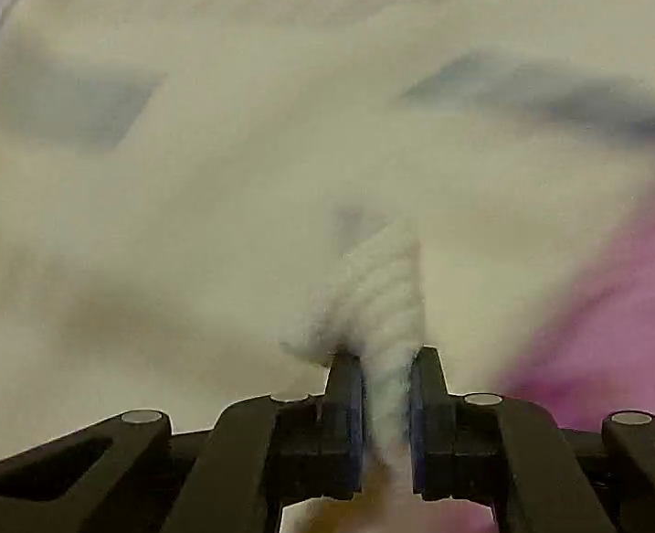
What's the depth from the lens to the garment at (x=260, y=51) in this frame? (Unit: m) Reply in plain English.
The garment at (x=260, y=51) has a depth from the camera of 0.369 metres.
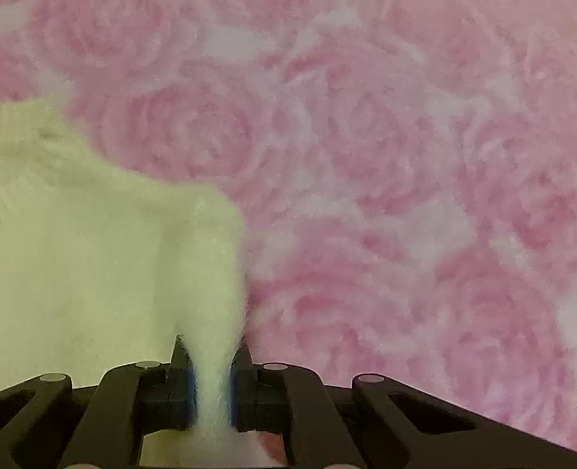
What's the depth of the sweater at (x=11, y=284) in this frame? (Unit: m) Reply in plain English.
The sweater at (x=11, y=284) has a depth from the camera of 0.159 metres.
